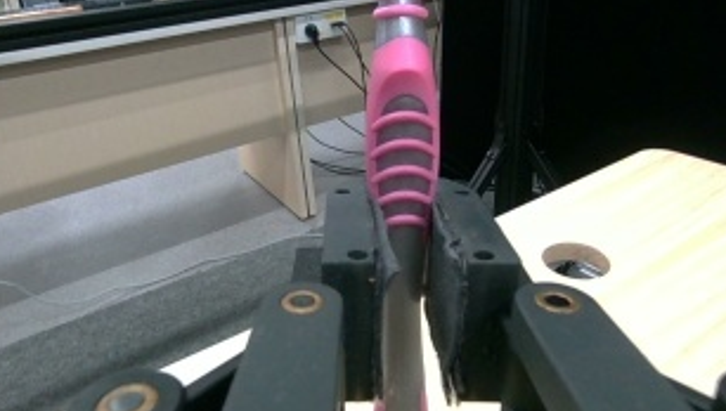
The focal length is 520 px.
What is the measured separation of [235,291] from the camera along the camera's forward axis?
1.432m

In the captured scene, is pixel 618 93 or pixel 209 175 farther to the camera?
pixel 209 175

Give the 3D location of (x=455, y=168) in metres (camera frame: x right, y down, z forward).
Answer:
(0.271, -0.109, 1.515)

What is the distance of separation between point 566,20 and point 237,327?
3.601 ft

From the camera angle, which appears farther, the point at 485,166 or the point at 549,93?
the point at 485,166

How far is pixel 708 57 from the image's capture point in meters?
0.970

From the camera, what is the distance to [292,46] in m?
1.424

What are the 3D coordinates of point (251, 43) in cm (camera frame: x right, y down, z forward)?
(-30.5, -44.5, 138.8)

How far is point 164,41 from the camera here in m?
1.270

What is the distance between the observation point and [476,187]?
4.747 ft

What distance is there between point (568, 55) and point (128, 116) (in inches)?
43.77

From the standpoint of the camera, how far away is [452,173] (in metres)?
1.521

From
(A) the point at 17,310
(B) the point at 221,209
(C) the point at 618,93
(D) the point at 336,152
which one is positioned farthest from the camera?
(D) the point at 336,152

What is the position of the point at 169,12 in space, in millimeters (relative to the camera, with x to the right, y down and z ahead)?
(-316, -315, 819)

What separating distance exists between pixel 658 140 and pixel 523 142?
1.128 feet

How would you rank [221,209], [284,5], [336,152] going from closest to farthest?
[284,5], [221,209], [336,152]

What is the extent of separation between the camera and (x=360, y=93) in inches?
63.71

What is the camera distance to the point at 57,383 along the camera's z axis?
1.182 m

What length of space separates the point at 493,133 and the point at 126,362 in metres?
1.119

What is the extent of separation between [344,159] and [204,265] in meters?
0.714

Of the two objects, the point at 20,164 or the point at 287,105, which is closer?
the point at 20,164

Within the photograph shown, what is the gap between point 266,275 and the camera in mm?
1485

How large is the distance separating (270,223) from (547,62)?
3.253 feet
